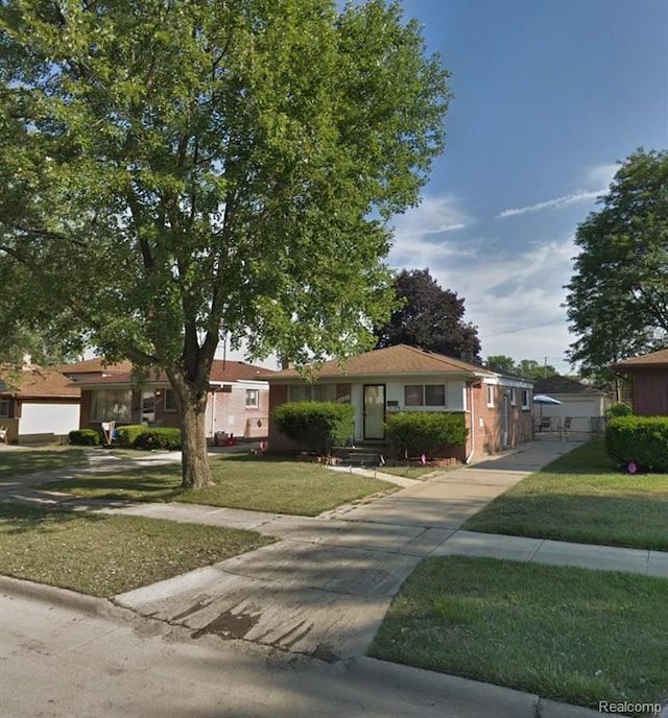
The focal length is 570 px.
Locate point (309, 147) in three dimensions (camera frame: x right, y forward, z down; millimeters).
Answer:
(-353, 8219, -3041)

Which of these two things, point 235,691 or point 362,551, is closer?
point 235,691

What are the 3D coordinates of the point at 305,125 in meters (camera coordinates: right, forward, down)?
(-0.43, 8.66, -3.53)

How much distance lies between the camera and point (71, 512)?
32.4 feet

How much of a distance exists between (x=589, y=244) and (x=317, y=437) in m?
21.1

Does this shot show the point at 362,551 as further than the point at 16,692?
Yes

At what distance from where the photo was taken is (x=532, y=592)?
5426 millimetres

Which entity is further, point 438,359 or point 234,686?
point 438,359

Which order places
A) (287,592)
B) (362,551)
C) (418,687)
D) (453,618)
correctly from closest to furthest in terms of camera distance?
(418,687) → (453,618) → (287,592) → (362,551)

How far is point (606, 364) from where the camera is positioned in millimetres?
31047

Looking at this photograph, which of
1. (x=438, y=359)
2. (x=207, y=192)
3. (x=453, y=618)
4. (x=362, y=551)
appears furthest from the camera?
(x=438, y=359)

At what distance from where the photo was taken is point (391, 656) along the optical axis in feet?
13.9

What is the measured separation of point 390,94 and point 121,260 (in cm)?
575

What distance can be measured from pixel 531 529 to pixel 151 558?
505 cm

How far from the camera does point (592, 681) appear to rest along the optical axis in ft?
12.1

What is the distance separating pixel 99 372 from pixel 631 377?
27487 mm

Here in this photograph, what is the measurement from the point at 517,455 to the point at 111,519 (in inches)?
584

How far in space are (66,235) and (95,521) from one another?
18.0 feet

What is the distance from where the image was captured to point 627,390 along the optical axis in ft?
175

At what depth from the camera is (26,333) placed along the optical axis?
23.3 meters

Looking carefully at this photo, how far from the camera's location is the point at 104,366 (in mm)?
10875

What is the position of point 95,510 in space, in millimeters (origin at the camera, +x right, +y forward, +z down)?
(-4208, 10078, 2679)

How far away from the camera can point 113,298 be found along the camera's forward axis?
879 centimetres
